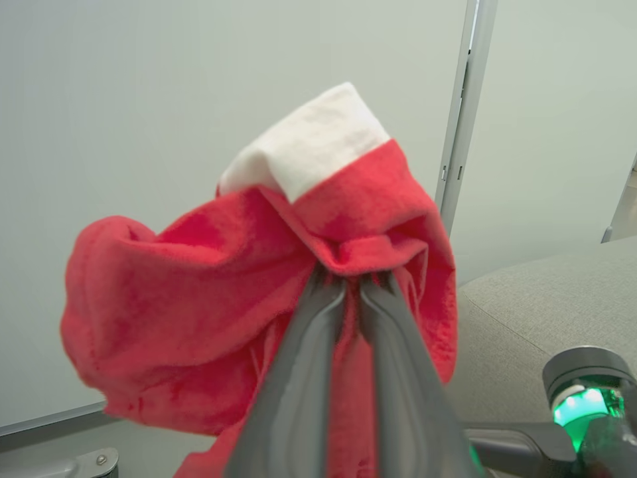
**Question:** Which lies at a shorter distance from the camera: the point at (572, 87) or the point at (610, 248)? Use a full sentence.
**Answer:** Depth-wise, of the point at (572, 87) and the point at (610, 248), the nearer is the point at (610, 248).

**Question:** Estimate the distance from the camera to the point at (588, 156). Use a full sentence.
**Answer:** From the viewpoint of this photo, the point at (588, 156) is 983 millimetres away.

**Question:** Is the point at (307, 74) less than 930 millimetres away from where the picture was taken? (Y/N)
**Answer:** Y

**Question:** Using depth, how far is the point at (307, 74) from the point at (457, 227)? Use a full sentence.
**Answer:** Going straight from the point at (307, 74) to the point at (457, 227) covers 567 millimetres.

